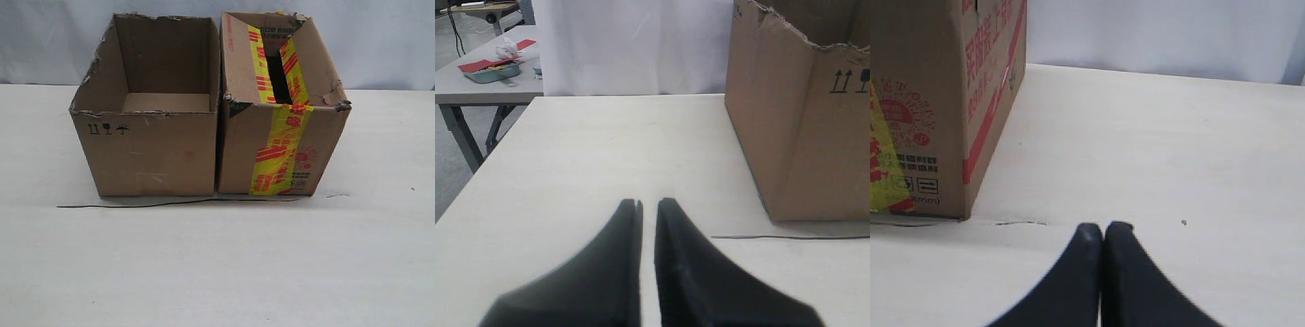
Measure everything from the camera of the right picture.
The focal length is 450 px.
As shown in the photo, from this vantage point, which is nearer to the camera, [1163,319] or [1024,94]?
[1163,319]

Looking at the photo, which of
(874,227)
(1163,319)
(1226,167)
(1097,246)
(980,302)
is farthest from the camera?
(1226,167)

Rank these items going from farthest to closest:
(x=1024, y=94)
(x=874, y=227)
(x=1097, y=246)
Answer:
(x=1024, y=94), (x=874, y=227), (x=1097, y=246)

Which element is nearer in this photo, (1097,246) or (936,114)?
(1097,246)

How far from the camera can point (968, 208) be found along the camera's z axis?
387 mm

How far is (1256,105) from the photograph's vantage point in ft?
2.037

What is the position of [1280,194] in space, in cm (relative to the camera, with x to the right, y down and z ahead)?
(19.6, 3.2, 45.8)

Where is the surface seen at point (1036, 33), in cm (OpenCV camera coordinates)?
(-7.5, -19.2, 66.0)

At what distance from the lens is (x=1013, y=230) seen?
0.386m

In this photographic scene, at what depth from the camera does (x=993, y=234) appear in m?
0.380

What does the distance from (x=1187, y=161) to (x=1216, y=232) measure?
10.7 centimetres

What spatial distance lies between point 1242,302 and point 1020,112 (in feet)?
1.096

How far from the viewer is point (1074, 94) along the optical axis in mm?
605

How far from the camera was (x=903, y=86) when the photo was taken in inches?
12.40

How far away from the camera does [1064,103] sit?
58.1cm

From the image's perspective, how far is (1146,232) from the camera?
39.8 cm

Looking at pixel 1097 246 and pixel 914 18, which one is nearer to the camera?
pixel 1097 246

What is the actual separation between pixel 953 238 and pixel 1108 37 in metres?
0.407

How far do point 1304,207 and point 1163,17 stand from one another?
0.341 metres

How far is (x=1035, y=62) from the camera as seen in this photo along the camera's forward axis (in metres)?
0.685

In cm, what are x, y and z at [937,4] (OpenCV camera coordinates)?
(-9.3, -9.9, 27.9)

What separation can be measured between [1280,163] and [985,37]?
34.7 cm

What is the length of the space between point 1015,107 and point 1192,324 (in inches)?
20.02
